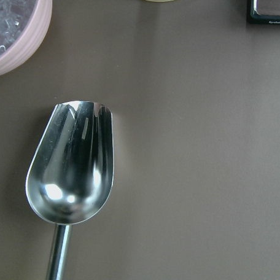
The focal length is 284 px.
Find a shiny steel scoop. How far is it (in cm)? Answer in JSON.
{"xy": [73, 169], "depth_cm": 34.3}
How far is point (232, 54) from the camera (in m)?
0.372
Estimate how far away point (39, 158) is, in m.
0.336
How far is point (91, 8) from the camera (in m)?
0.374
